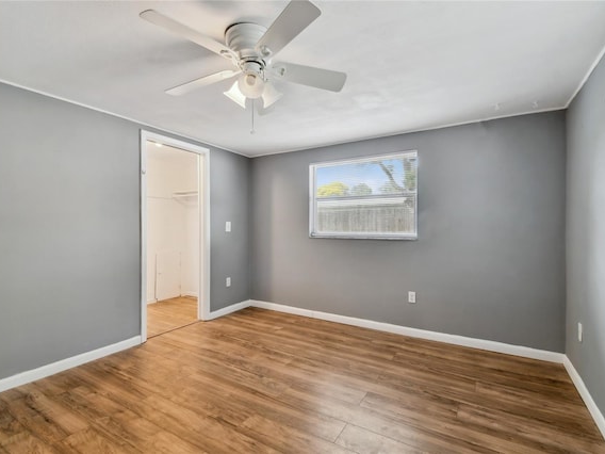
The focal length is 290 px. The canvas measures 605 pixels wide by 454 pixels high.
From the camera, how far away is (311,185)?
3.94 meters

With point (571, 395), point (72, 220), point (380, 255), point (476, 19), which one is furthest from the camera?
point (380, 255)

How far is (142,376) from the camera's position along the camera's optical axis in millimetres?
2376

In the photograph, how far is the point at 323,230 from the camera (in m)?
3.89

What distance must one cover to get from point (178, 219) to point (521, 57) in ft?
16.1

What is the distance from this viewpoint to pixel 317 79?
159cm

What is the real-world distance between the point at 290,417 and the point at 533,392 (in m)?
1.78

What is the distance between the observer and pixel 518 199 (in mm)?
2686

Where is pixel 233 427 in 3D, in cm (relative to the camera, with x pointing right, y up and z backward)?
(-42, -122, -177)

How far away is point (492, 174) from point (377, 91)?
1.49 metres

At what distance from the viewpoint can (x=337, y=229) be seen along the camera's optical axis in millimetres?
3776

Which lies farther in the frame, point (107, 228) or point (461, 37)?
point (107, 228)

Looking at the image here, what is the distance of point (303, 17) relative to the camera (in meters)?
1.17

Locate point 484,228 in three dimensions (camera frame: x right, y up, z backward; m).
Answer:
(1.81, -0.02, -2.84)

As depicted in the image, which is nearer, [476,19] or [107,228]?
[476,19]

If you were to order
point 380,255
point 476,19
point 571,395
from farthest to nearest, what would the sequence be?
1. point 380,255
2. point 571,395
3. point 476,19

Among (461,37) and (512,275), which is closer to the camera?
(461,37)

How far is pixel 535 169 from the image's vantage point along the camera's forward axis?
262 centimetres

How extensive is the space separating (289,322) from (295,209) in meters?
1.51

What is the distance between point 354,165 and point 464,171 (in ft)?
4.13

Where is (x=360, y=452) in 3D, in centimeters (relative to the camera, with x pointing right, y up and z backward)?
(31, -122, -155)

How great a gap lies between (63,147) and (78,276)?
3.65 ft

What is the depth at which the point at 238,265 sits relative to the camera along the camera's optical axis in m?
4.25
